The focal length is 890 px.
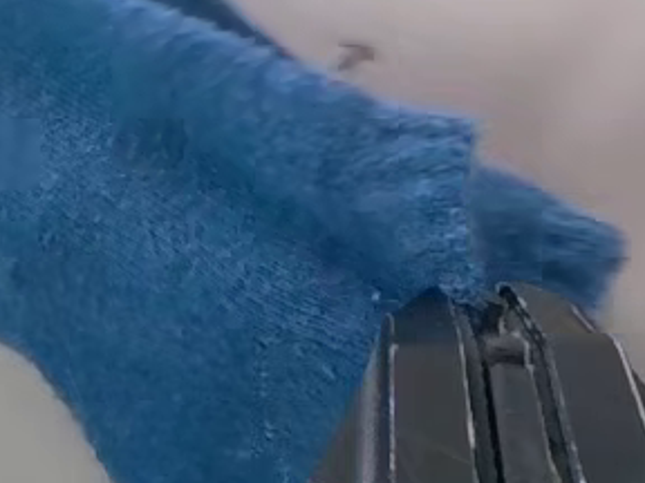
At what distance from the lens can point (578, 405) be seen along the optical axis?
68 millimetres

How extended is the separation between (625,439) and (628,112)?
9.7 cm

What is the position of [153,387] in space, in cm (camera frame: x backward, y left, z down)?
(-12.6, 2.4, 2.1)

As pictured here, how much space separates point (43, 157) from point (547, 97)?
0.282ft

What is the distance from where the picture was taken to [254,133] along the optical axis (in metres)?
0.12

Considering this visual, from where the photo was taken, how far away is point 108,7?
13.8 centimetres

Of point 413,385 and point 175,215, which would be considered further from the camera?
point 175,215

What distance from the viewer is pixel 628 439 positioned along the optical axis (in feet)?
0.21

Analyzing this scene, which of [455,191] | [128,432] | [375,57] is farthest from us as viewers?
[375,57]

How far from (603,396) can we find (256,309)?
55 millimetres

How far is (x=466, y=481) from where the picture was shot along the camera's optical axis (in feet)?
0.20

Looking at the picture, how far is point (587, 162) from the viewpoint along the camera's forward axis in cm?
14.9

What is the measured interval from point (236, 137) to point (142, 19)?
29 millimetres

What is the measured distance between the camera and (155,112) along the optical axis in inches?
5.07

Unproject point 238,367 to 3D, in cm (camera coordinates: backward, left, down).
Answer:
(-11.7, 1.1, 1.7)

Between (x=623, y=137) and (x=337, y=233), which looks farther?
(x=623, y=137)

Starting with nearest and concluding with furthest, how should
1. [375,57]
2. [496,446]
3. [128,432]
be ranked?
1. [496,446]
2. [128,432]
3. [375,57]

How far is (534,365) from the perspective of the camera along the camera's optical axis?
0.241ft

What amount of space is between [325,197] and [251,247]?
0.01 meters

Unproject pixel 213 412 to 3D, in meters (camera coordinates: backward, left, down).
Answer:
(-0.120, 0.014, 0.023)

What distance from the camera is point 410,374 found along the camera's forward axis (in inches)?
2.80
